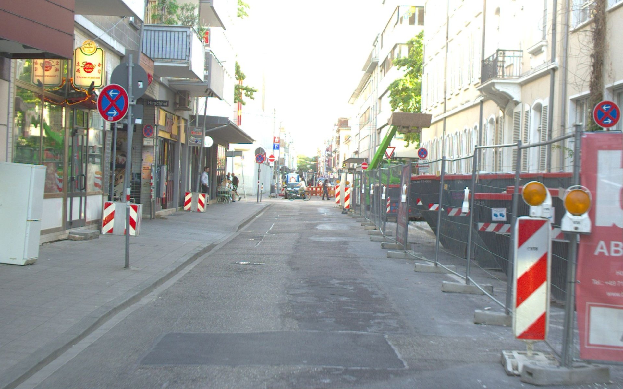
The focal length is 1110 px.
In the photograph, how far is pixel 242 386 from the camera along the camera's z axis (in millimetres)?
8860

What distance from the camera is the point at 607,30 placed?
2636cm

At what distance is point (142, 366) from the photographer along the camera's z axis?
9.70 m

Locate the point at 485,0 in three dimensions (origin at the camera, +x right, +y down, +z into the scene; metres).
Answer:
(7.32, -7.86, 46.21)

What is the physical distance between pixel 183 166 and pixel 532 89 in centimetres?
1366

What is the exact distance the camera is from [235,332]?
11.9 m

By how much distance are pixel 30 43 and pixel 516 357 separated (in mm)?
7964

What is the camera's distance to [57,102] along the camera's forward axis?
20.6 m

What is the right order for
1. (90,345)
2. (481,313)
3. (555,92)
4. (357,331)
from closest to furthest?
(90,345) < (357,331) < (481,313) < (555,92)

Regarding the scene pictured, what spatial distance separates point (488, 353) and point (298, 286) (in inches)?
261

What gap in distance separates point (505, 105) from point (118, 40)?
643 inches

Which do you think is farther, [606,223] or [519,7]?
[519,7]

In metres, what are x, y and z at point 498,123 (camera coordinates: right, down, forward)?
(7.09, -2.52, 41.77)

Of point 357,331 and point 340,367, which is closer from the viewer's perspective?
point 340,367

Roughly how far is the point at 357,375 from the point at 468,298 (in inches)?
253

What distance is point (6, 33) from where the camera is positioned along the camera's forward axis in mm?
14109

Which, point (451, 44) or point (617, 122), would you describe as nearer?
point (617, 122)

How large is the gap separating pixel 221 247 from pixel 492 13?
66.7ft

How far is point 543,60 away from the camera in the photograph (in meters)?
33.9

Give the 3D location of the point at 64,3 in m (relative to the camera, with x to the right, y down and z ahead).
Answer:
(-3.48, -2.64, 15.81)

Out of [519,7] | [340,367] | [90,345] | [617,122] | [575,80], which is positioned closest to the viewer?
[340,367]

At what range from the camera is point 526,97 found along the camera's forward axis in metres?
35.6

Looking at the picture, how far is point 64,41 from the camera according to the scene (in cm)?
1590
